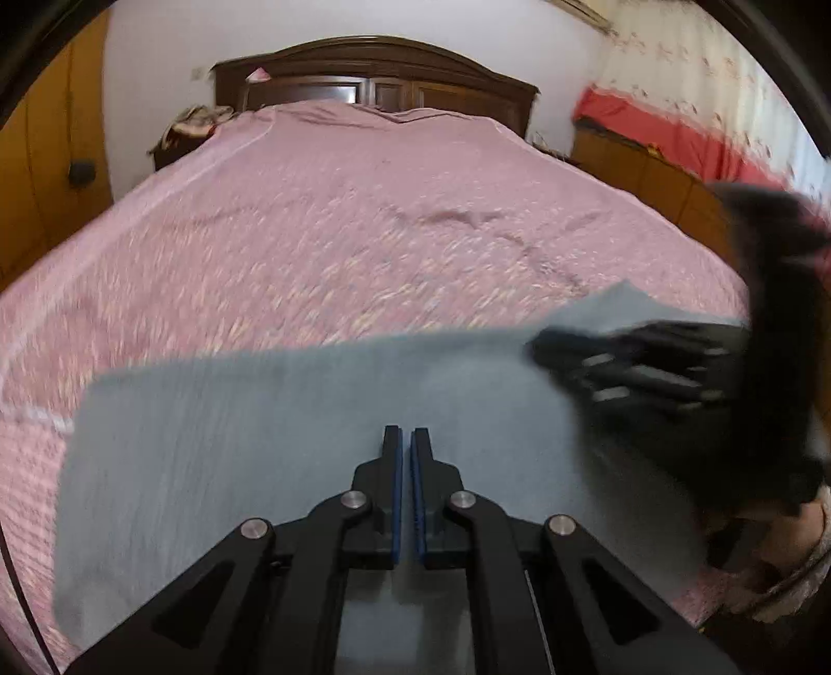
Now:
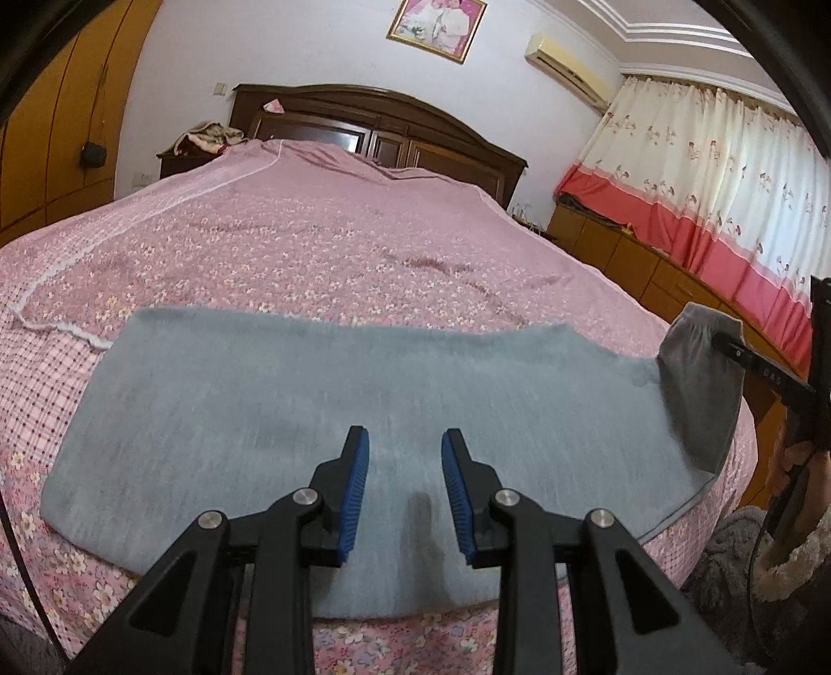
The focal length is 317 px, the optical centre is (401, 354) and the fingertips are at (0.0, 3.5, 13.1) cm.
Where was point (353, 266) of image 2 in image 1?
[354, 238]
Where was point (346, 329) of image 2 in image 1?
[341, 349]
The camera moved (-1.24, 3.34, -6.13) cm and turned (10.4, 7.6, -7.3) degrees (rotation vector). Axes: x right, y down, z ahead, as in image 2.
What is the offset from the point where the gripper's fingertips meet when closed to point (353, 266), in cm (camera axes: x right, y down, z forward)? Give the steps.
In image 1: (354, 238)
Lens distortion: small
Without the rotation = (354, 238) rotated by (-10.4, -7.6, 7.3) degrees = (325, 290)
Parallax in x = 325 - 353 = -28 px
Pixels from centre = 325 - 401 = -76 px
Depth = (focal length · move right - pixels from centre · move ahead) / parallax = (317 · (-1.24) - (-76) · (-6.13)) / (-28) = (-393.08 - 465.88) / (-28) = -858.96 / (-28) = 30.7 cm
Right of the camera ≈ -4.8 cm
Down from the camera ≈ -8.8 cm
From the fingertips = (right, down, depth) - fingertips = (-4.8, -8.8, 30.7) - (0.0, 3.5, 13.1) = (-4.8, -12.3, 17.6) cm
Between the fingers? no
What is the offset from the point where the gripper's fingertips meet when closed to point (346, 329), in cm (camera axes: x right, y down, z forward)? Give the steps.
In image 1: (341, 349)
Lens distortion: small
Without the rotation = (341, 349) rotated by (-10.4, -7.6, 7.3) degrees = (292, 397)
Parallax in y = 397 - 329 = 68 px
Pixels from centre = 397 - 354 = 43 px
Depth = (focal length · move down - pixels from centre · move ahead) / parallax = (317 · 3.34 - 43 · (-6.13)) / 68 = (1058.78 - (-263.59)) / 68 = 1322.37 / 68 = 19.4 cm
Right of the camera = (x - centre x) · depth / focal length = (346 - 401) · 19.4 / 317 = -3.4 cm
Down from the camera = (y - centre y) · depth / focal length = (329 - 354) · 19.4 / 317 = -1.5 cm
From the fingertips = (right, down, depth) - fingertips = (-3.4, -1.5, 19.4) - (0.0, 3.5, 13.1) = (-3.4, -5.0, 6.3) cm
Between the fingers? no
